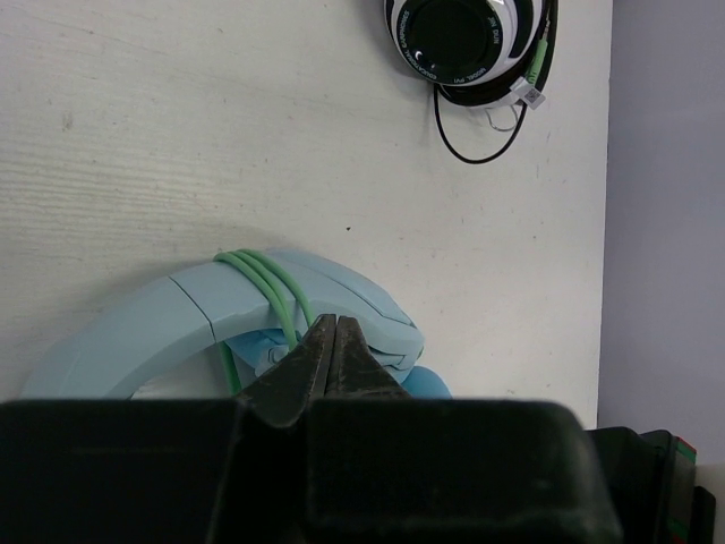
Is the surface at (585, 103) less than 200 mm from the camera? No.
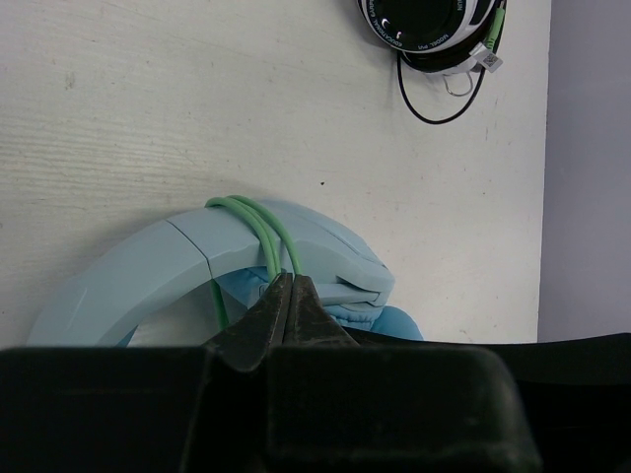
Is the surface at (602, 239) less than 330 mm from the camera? No.
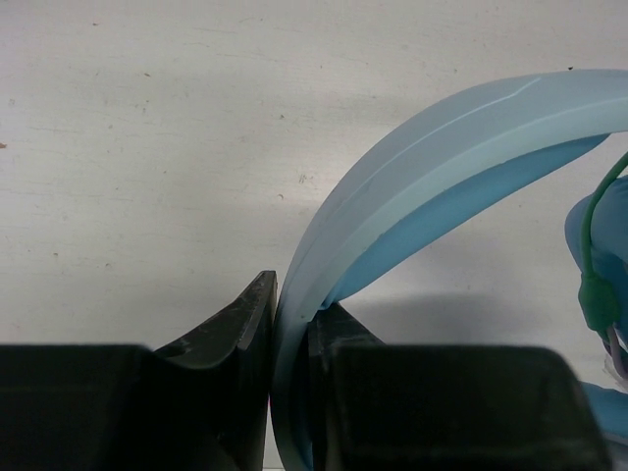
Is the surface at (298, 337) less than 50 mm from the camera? No.
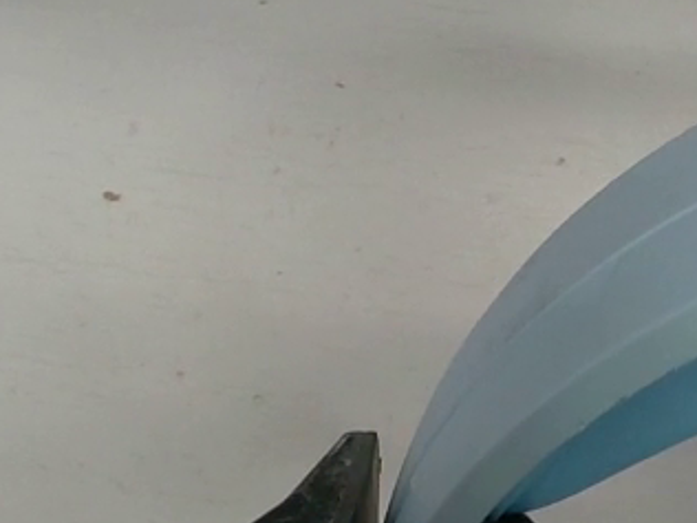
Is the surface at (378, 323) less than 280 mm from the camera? No.
